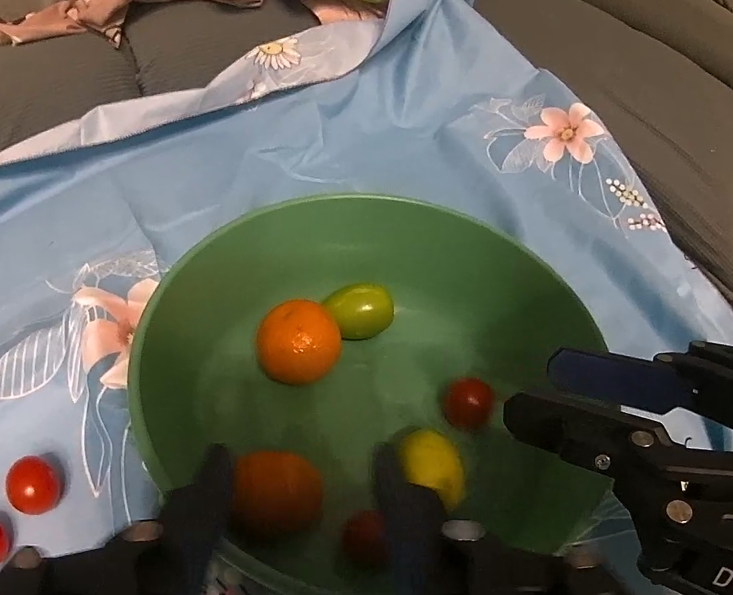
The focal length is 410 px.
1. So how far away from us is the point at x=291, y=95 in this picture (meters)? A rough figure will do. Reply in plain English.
Approximately 0.47 m.
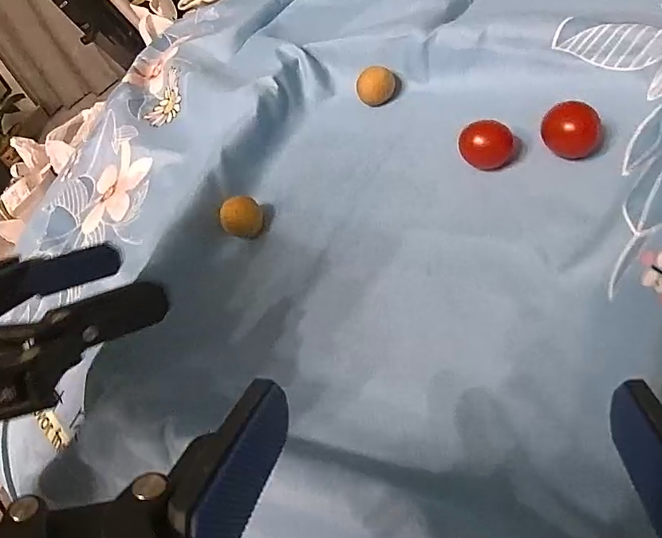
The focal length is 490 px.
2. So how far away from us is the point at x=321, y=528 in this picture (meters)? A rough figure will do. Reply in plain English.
Approximately 0.16 m.
